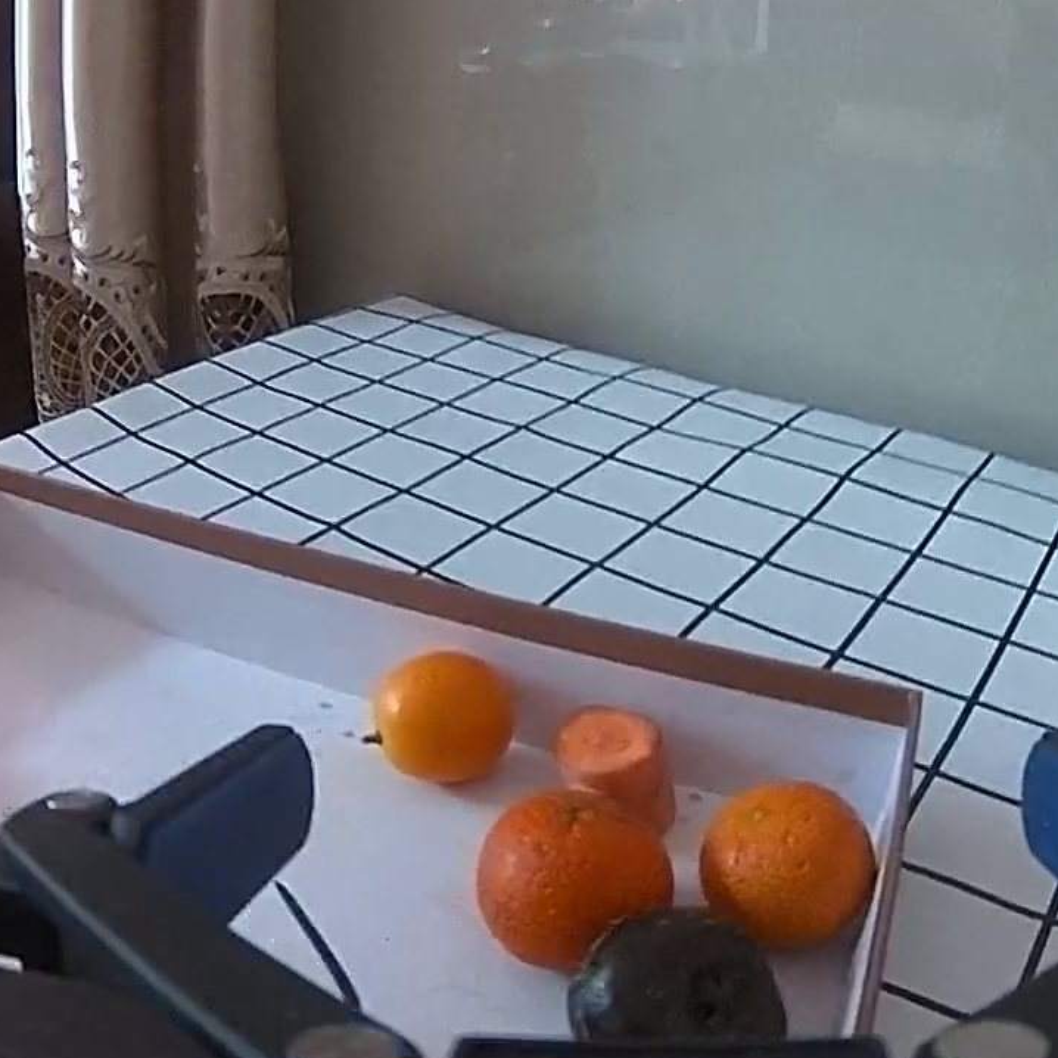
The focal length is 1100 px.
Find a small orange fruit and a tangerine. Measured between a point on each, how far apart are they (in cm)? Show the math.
Small orange fruit: at (570, 864), depth ≈ 22.0 cm
Tangerine: at (441, 710), depth ≈ 27.1 cm
Offset across the image ≈ 4.3 cm
Depth offset = 27.1 − 22.0 = 5.1 cm
Total distance = √(offset across the image² + depth offset²) = √(4.3² + 5.1²) = 6.7 cm
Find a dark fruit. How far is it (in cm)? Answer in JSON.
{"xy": [662, 976], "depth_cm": 19.8}
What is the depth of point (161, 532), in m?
0.313
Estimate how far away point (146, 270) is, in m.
0.640
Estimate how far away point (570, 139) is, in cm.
59.6
